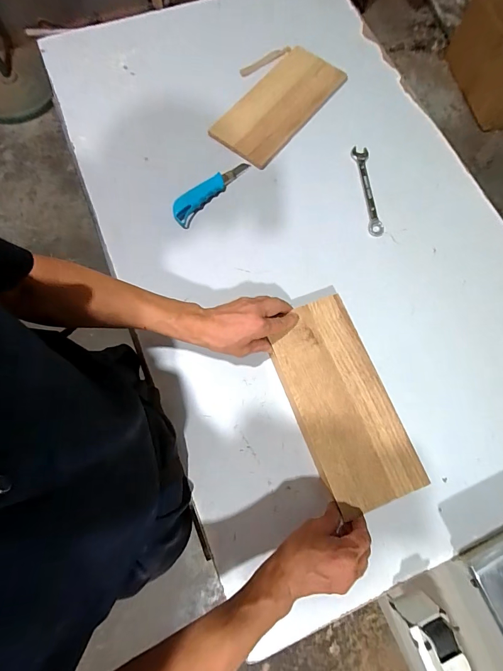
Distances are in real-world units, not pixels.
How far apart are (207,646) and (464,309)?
0.61 metres

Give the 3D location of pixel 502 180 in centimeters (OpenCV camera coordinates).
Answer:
(130.1, -79.9, 181.9)

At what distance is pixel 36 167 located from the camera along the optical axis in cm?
185.3

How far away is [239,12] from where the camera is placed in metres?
0.79

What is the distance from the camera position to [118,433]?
33.0cm

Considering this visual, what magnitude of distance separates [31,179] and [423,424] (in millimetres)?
1970

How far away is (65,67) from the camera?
738 millimetres

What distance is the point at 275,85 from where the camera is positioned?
0.72 m

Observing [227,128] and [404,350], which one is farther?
[227,128]

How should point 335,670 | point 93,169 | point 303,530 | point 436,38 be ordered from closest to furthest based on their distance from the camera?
point 303,530
point 93,169
point 335,670
point 436,38

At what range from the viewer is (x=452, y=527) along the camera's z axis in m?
0.51

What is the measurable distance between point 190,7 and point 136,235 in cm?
55.3

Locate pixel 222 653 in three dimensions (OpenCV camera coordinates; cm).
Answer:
(-2.8, 30.8, 34.1)

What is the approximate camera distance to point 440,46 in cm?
184.1

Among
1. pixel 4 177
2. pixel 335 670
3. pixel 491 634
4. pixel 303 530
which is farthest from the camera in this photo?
pixel 4 177

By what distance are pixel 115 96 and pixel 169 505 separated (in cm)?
78.3

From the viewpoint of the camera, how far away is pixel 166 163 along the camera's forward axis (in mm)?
669

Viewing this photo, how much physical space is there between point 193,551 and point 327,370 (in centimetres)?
118.1

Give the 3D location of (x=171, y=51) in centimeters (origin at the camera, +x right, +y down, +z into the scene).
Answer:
(-16.6, -59.1, 73.4)

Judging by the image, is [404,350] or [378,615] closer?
[404,350]

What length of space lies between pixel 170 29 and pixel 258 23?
0.20 metres

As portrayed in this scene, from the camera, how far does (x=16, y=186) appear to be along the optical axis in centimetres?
166.0
